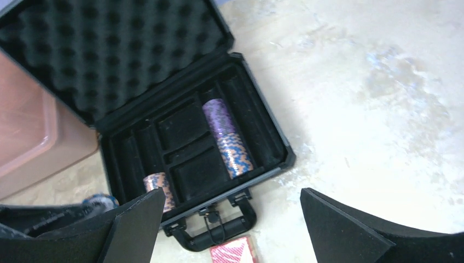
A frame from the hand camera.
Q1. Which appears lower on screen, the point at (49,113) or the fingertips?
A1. The fingertips.

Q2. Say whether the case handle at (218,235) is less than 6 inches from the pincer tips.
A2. No.

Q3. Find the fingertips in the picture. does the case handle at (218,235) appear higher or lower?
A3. Lower.

